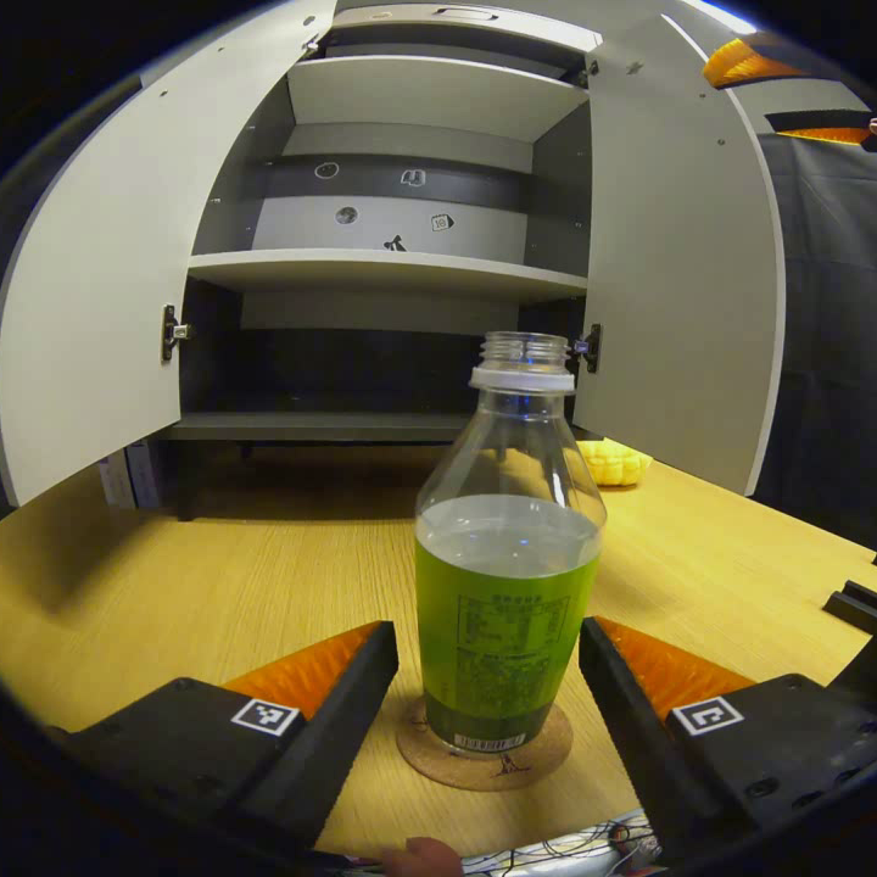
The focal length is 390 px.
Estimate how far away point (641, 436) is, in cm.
34.6
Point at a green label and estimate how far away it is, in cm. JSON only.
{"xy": [497, 623], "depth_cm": 10.9}
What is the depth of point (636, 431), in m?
0.351
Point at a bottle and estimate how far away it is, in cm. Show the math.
Pixel: (508, 513)
Opposite edges: (417, 543), (599, 543)
Size in pixels = 599 − 417 = 182 px
Actual size ≈ 5.7 cm
Depth = focal length × actual size ÷ size in pixels = 390 × 5.7 ÷ 182 = 12.2 cm
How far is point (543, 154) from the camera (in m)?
0.537
